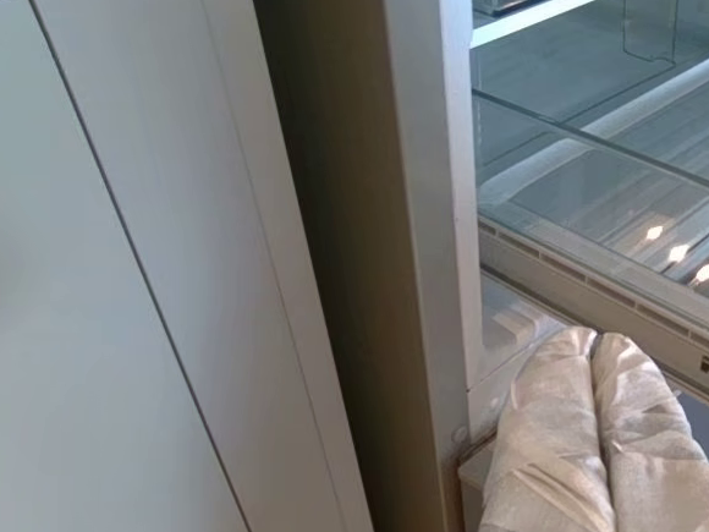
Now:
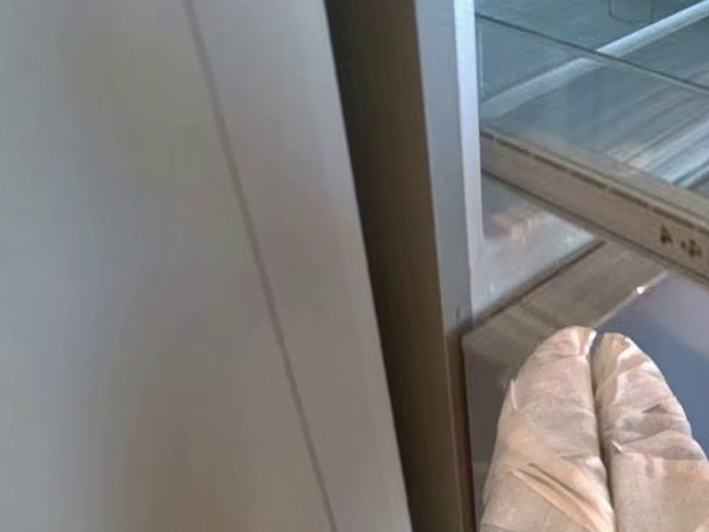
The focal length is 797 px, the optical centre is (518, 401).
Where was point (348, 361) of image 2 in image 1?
[322, 508]
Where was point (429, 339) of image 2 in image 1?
[418, 460]
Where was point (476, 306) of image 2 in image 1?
[474, 425]
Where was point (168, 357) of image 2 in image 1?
out of view
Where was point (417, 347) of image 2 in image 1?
[406, 474]
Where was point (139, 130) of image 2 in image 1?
[20, 297]
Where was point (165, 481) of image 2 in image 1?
out of view
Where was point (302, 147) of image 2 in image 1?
[251, 285]
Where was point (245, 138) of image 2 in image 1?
[172, 287]
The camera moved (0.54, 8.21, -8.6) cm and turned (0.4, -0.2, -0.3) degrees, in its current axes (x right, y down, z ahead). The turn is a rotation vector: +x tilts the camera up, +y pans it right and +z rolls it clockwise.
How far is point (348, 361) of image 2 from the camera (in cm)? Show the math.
Match in image 1: (322, 508)
Lens distortion: small
Corrected for the turn = (322, 508) rotated by (-0.4, 0.2, 0.3) degrees = (324, 513)
Parallax in y = 513 - 361 = 152 px
Pixels from centre = 513 - 401 = 112 px
Depth = (focal length * move down - pixels from centre * move ahead) / parallax = (797 * 8.21 - 112 * (-8.6)) / 152 = (6543.37 - (-963.2)) / 152 = 7506.57 / 152 = 49.4 cm
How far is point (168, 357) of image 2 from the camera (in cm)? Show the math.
Match in image 1: out of view, so can't triangulate
Depth: about 40.2 cm
